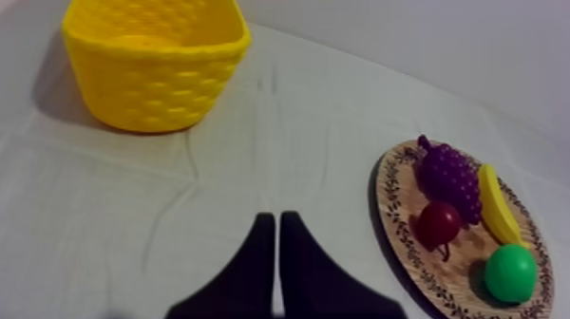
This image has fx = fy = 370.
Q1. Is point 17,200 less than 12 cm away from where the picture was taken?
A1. no

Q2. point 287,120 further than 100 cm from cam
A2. no

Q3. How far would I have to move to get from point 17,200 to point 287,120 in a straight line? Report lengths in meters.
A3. 0.345 m

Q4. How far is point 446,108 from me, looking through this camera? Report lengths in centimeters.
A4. 69.2 cm

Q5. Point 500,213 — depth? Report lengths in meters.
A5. 0.451 m

